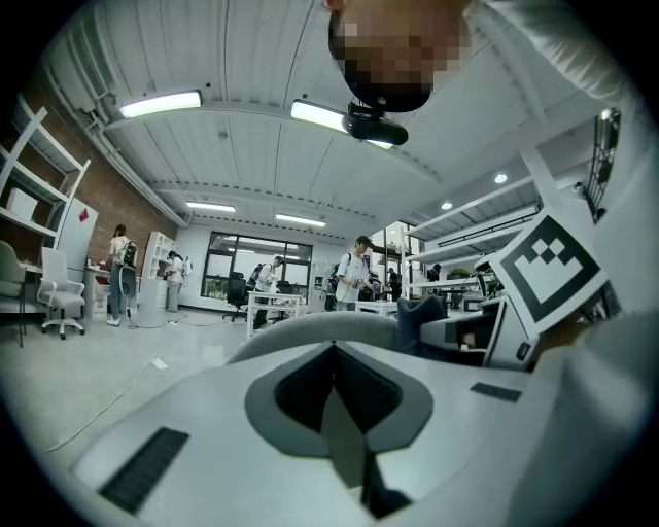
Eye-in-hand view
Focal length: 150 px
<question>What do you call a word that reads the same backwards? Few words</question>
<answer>A palindrome</answer>
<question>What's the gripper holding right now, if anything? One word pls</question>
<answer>Nothing</answer>
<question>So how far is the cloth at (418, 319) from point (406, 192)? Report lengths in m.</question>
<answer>They're about 3.41 m apart.</answer>
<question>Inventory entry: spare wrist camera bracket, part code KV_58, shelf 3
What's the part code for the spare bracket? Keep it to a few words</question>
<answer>KV_58</answer>
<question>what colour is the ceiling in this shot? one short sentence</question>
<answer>The ceiling is white.</answer>
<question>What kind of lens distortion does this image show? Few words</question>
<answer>Strong fisheye, dark corners</answer>
